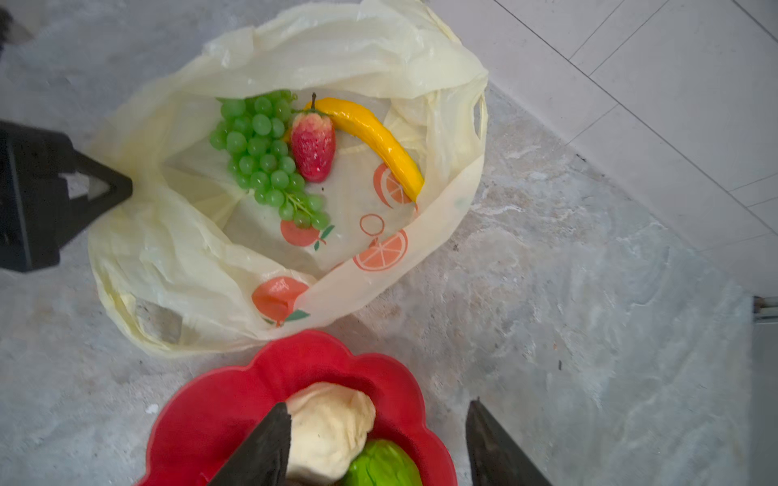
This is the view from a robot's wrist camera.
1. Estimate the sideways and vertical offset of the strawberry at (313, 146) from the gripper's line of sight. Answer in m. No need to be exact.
Left: 0.06 m; up: 0.06 m
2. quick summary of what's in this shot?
An open pale yellow bag holding green grapes, a strawberry and a curved yellow item sits on a grey marbled surface, above a red scalloped bowl with a whitish and a green item in it.
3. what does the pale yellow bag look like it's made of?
thin plastic
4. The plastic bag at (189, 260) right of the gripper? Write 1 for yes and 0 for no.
0
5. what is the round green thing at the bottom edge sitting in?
the red scalloped bowl
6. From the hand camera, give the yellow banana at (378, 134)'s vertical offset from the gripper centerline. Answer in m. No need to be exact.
Up: 0.07 m
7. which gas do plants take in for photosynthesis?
carbon dioxide
